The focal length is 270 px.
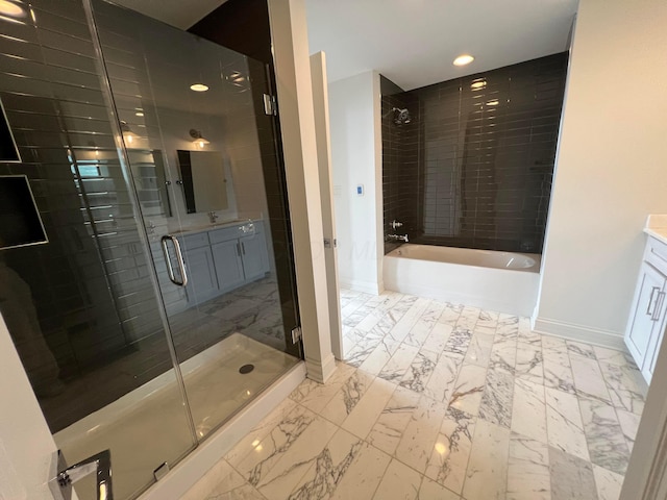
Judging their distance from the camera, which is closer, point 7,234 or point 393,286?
point 7,234

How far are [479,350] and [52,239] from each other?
2.95 m

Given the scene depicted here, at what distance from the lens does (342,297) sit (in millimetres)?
3289

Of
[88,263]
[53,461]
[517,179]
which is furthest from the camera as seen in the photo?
[517,179]

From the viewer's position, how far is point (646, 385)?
1.67 m

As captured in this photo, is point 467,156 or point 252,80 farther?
point 467,156

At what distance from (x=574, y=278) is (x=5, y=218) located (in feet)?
11.8

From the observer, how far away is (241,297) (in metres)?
2.25

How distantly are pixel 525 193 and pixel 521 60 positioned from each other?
1.32m

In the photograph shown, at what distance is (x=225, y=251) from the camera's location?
92.2 inches

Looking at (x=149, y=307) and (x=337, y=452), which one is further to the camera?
(x=149, y=307)

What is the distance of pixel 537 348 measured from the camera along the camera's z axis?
83.0 inches

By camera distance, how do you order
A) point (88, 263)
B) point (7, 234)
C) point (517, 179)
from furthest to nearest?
point (517, 179), point (88, 263), point (7, 234)

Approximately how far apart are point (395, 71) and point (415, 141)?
92cm

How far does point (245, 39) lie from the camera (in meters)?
1.65

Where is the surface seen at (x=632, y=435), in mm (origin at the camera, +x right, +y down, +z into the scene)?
(1546, 963, 1375)

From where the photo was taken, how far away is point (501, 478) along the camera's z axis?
4.03 ft

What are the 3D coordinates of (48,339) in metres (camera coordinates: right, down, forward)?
(-1.60, 0.50, 1.49)

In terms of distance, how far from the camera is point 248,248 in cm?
223

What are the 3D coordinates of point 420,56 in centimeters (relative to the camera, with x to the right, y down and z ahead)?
(81, -180, 248)

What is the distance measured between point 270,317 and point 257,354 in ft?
0.98

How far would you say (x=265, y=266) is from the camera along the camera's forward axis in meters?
2.08

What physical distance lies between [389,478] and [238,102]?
7.88ft
